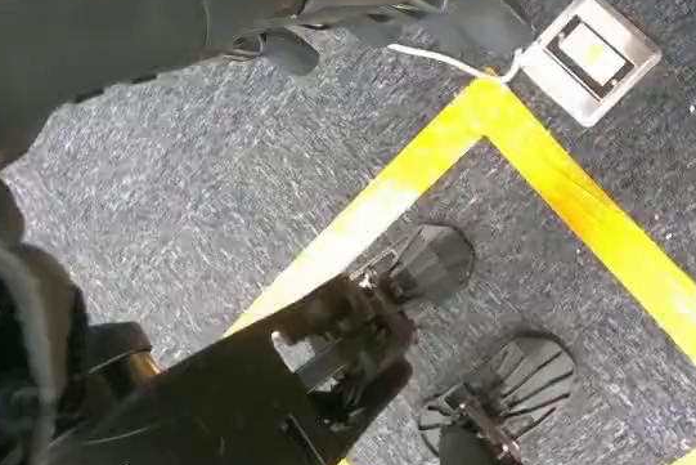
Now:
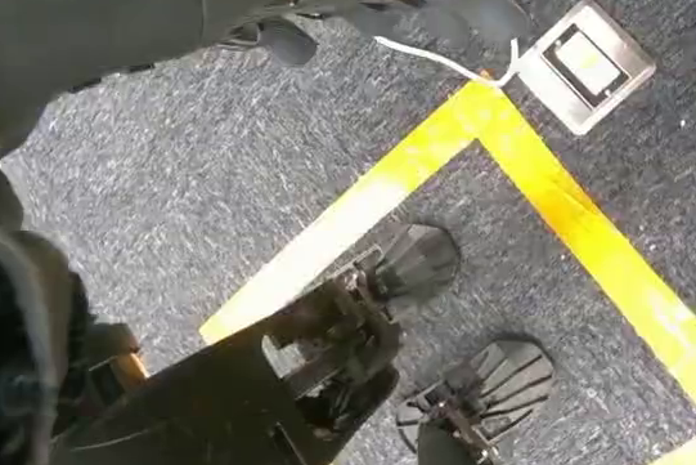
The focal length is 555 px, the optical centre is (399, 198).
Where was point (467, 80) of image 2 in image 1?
[472, 78]
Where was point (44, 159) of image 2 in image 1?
[61, 179]
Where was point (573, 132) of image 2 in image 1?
[581, 123]
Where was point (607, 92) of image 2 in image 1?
[614, 81]
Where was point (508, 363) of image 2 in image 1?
[528, 362]
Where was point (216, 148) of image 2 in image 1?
[228, 160]
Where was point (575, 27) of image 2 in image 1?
[578, 19]
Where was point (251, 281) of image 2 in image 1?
[267, 290]
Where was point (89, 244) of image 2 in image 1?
[108, 261]
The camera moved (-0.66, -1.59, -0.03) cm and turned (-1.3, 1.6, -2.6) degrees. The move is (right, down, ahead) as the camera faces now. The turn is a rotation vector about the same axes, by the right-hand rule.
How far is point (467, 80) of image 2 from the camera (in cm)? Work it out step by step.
Match in image 1: (472, 78)
Lens distortion: small
With the camera's turn undone = (472, 78) rotated by (1.3, -1.6, 2.6) degrees = (462, 68)
Disparity in y = 68 - 80 = -12 px
Pixels from centre = 68 - 198 = -130 px
Depth = (focal length · move down - pixels from centre · move ahead) / disparity = (555 · (-1.59) - (-130) · (-0.03)) / (-12) = (-882.45 - 3.9) / (-12) = -886.35 / (-12) = 73.9 cm
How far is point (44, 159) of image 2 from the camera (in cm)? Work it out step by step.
Match in image 1: (61, 179)
Lens distortion: small
With the camera's turn undone = (61, 179) rotated by (1.3, -1.6, 2.6) degrees = (40, 150)
Disparity in y = 150 - 159 = -9 px, too small to triangulate
Estimated depth ≈ 101.8 cm
